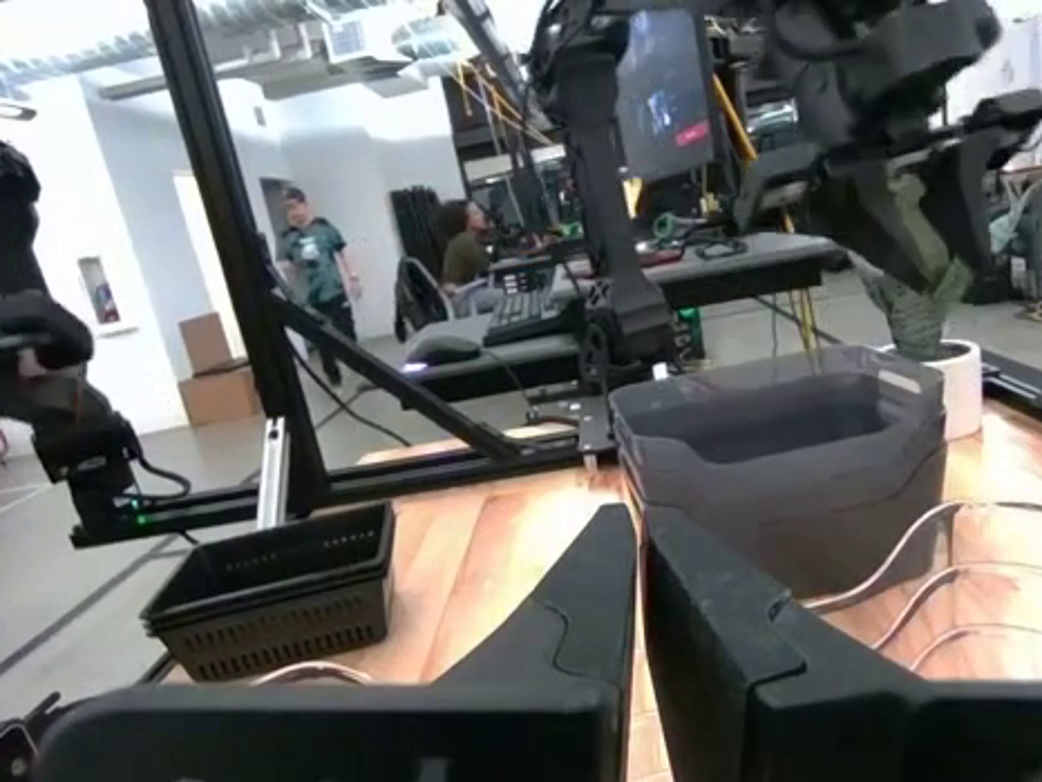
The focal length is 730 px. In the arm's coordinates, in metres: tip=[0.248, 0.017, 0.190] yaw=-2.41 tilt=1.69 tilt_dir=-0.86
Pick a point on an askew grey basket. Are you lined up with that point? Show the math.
Askew grey basket: pixel (819, 461)
Spot straight below the gripper: below the image
Offset right in the image ≈ 0.114 m
Offset up in the image ≈ 0.307 m
Image right, in the arm's axes = (cos(yaw), sin(yaw)) = (cos(-2.41), sin(-2.41)) = (-0.744, -0.668)
Image up, in the arm's axes = (-sin(yaw), cos(yaw)) = (0.668, -0.744)
Move = offset right × image right + offset up × image up = 0.114 × (-0.744, -0.668) + 0.307 × (0.668, -0.744) = (0.120, -0.305) m
New position = tip + move = (0.248, 0.017) + (0.120, -0.305) = (0.368, -0.288) m
Length of the move = √(0.120² + (-0.305)²) = 0.328 m
Lined up (within 0.02 m)? 0.328 ≥ 0.02, so no
